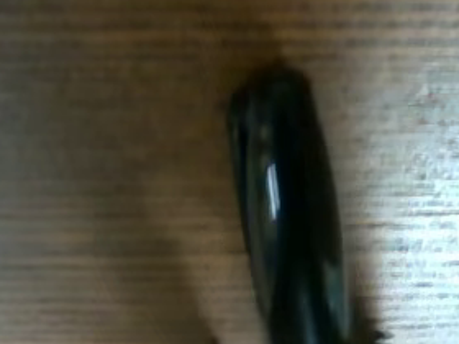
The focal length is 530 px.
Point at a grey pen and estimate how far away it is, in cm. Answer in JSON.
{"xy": [279, 156], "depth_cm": 6.8}
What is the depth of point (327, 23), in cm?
6.7
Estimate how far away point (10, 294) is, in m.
0.088
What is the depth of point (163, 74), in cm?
7.0
